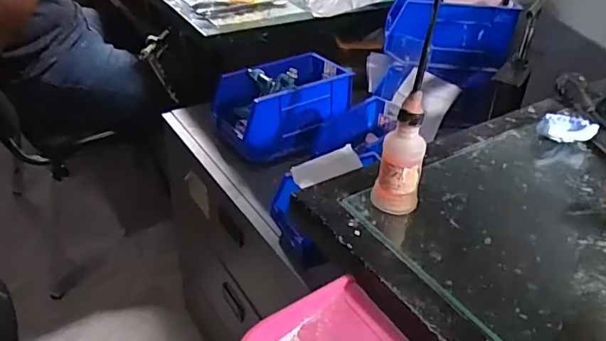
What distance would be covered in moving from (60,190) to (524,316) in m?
1.057

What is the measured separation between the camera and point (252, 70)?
2.756 ft

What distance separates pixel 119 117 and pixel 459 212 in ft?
3.146

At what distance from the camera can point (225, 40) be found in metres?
0.858

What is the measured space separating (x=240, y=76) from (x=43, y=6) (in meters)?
0.514

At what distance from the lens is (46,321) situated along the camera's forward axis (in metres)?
1.293

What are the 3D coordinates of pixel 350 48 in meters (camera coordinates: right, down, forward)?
(0.096, -0.249, 1.012)

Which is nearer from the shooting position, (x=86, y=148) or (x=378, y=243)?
(x=378, y=243)

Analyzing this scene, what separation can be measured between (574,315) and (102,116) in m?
1.070

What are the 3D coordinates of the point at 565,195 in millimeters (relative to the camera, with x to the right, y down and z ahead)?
(264, 25, 499)

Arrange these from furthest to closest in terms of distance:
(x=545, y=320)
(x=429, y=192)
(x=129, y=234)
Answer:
(x=129, y=234) → (x=429, y=192) → (x=545, y=320)

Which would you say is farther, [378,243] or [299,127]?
[299,127]

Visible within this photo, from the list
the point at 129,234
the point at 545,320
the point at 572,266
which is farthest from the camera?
the point at 129,234

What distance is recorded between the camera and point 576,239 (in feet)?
1.469

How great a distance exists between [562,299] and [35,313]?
1278 millimetres

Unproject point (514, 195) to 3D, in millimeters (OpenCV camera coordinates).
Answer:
(212, 25, 496)

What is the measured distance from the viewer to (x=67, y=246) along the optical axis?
127.9 centimetres

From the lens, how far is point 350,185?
0.497m

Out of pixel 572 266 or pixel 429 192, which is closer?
pixel 572 266

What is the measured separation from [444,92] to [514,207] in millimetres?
476

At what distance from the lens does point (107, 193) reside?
148.0 cm

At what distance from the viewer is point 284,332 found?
0.400 metres

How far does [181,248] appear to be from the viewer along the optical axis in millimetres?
1133
